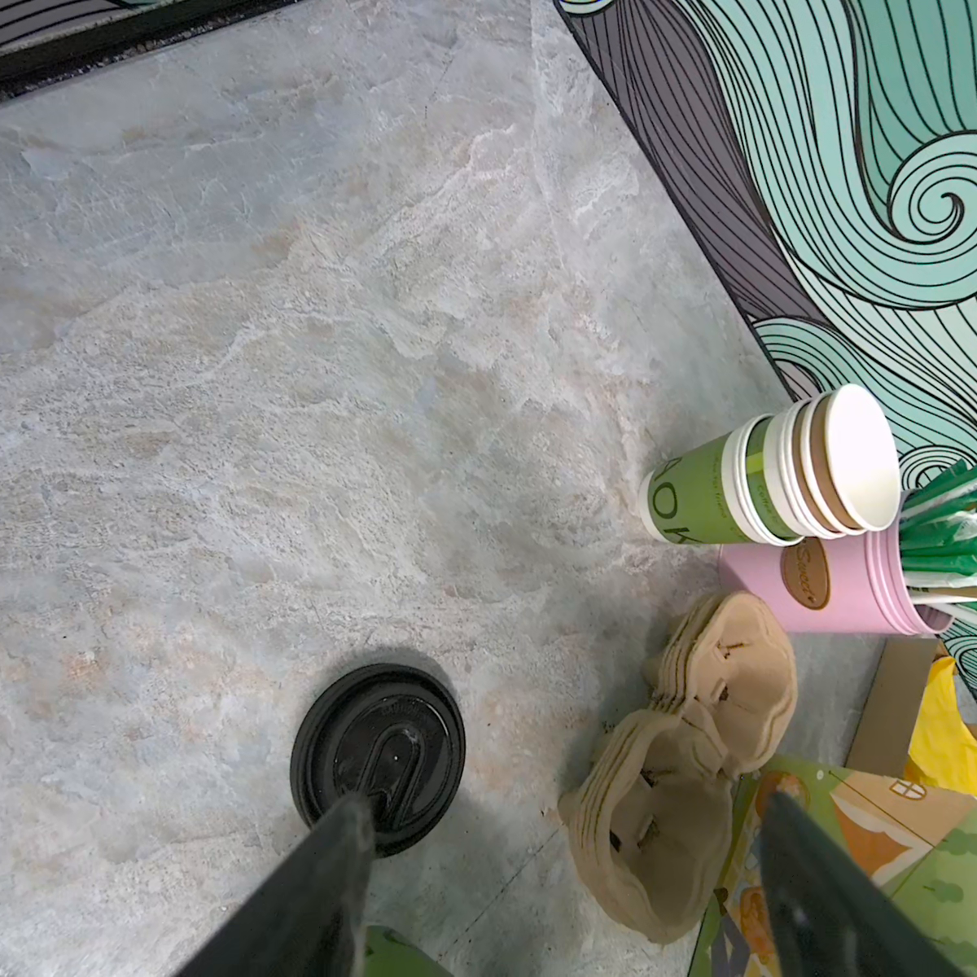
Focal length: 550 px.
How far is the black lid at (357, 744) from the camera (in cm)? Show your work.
Physical size ≈ 8.6 cm
Edges: (302, 721), (457, 787)
Size in the image = √((457 − 302)² + (787 − 721)²) = 168 px
Distance from the camera = focal length × physical size / size in the image = 550 × 8.6 / 168 = 28.2 cm
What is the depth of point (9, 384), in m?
0.241
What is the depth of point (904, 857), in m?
0.365
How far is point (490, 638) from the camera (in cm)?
36.0
